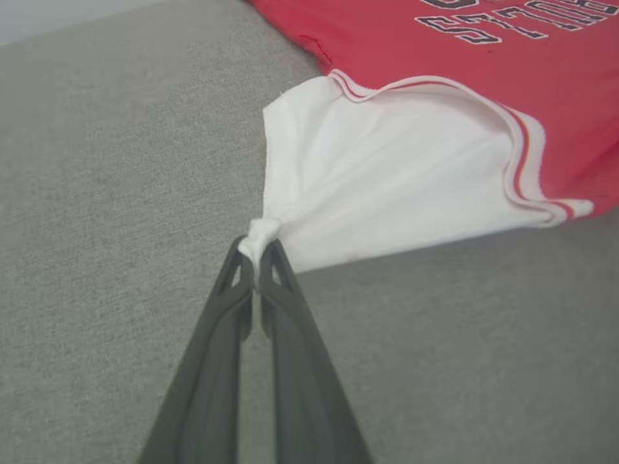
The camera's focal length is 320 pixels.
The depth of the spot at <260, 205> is 18.4cm.
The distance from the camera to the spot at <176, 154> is 20.1cm.
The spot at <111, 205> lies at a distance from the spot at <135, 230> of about 2.6cm.
